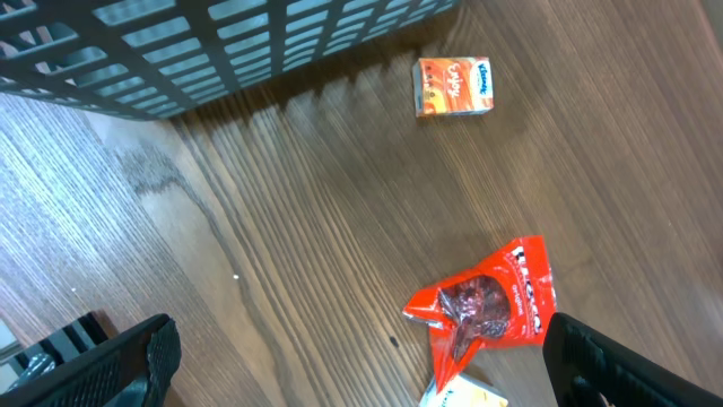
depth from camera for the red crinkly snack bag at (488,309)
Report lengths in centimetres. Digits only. 33.9
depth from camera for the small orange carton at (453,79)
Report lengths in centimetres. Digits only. 35.1
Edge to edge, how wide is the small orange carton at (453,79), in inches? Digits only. 2.1
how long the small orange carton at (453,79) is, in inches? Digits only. 3.1
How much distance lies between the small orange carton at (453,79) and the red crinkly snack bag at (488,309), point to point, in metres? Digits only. 0.219
